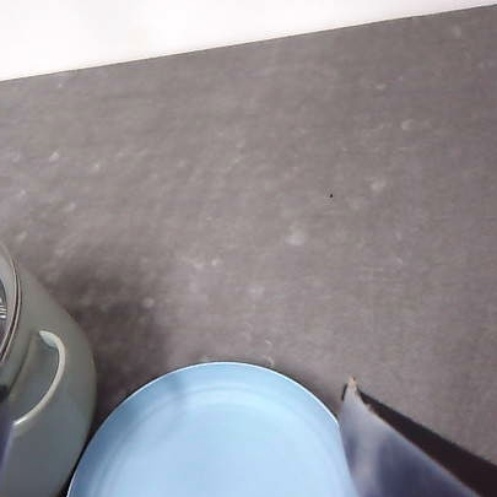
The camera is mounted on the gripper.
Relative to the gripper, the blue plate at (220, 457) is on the right.
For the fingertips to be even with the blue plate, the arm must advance 20.6 cm.
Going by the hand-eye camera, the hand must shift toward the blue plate down.
